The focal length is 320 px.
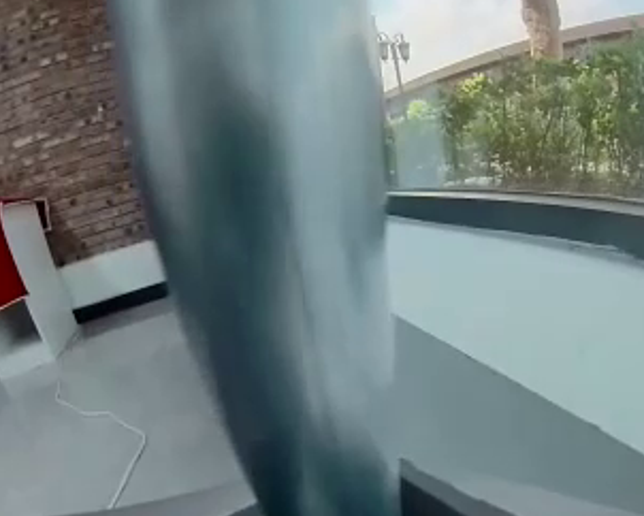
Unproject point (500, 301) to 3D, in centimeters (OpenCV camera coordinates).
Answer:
(15.6, 3.6, 25.6)

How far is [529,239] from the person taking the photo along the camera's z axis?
0.399m

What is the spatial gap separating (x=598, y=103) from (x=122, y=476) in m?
1.115

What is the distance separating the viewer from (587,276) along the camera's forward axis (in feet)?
0.866

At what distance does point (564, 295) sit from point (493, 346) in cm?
11.2

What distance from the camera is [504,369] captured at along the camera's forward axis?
6.64 inches

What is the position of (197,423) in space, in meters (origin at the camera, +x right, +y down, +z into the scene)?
(-0.322, 0.401, 0.733)

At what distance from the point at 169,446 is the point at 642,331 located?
870mm

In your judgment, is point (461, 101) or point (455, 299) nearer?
point (455, 299)

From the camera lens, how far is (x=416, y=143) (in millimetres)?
758

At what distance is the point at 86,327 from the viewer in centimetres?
161.2

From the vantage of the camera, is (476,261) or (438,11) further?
(438,11)

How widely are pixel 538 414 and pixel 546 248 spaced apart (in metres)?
0.290

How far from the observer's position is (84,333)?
1.538 metres

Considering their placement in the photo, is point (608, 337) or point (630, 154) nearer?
point (608, 337)

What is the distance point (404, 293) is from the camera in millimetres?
312

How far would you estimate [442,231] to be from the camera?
53.3cm

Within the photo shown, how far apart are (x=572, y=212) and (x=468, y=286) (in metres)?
0.208

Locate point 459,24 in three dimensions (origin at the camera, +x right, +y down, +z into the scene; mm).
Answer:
(251, -469, 540)

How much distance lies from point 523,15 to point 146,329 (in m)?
1.686

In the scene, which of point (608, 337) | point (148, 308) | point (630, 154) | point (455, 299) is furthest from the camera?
point (148, 308)

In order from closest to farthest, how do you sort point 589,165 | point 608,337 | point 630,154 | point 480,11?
point 608,337 → point 630,154 → point 589,165 → point 480,11

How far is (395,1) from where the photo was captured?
2.233 ft
